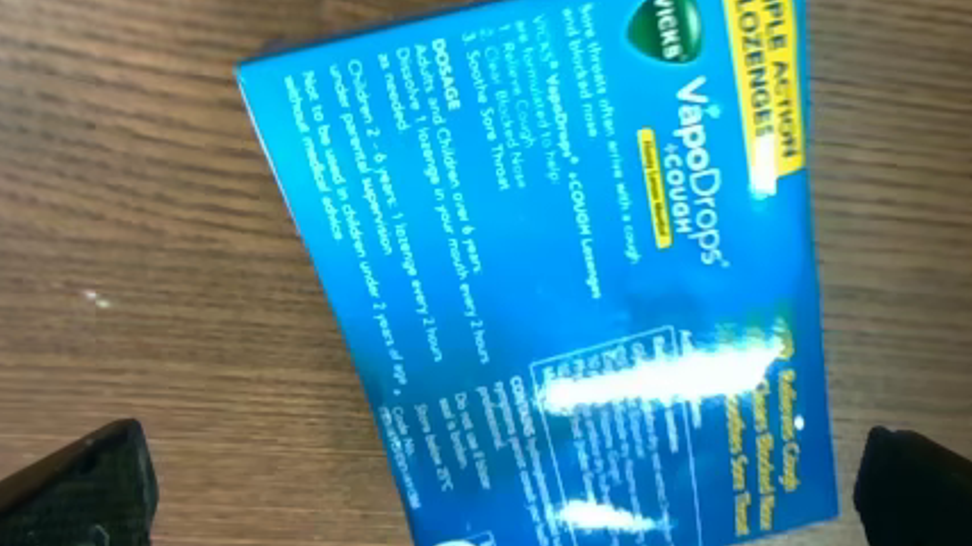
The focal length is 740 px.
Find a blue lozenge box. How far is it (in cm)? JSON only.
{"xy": [536, 144], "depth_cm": 10.4}
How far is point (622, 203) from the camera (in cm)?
10.9
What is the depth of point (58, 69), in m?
0.121
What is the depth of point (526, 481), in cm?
12.3
